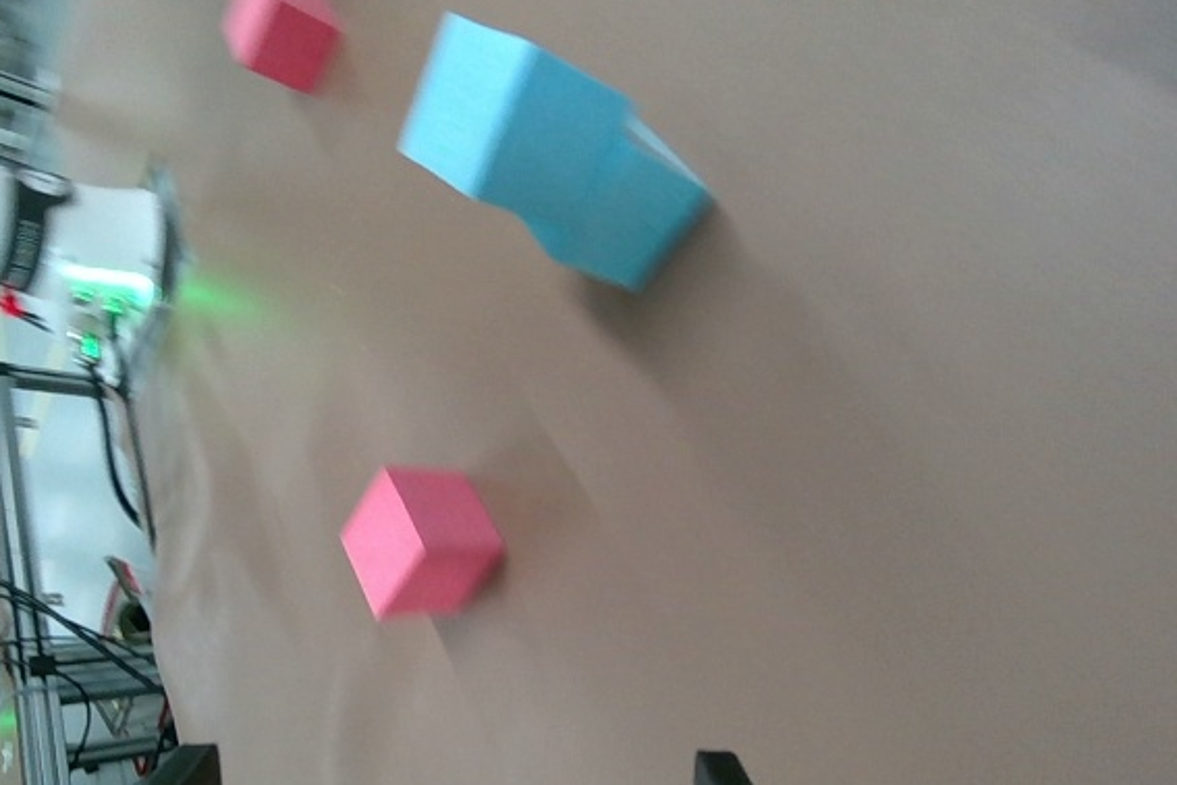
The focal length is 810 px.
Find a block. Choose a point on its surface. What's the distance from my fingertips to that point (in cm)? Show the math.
Where the fingertips would meet: pixel (465, 767), depth ≈ 16.4 cm
Block: pixel (422, 543), depth ≈ 40.8 cm
Ahead = object depth - fingertip depth = 40.8 - 16.4 = 24.4 cm
Right of the fingertips ≈ -3.8 cm
Down from the fingertips ≈ -2.5 cm
Total distance = sqrt(ahead^2 + right^2 + down^2) = sqrt(24.4^2 + (-3.8)^2 + (-2.5)^2) = 24.8 cm
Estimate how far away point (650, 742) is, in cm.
37.9
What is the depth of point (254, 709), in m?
0.668
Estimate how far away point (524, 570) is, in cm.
44.6
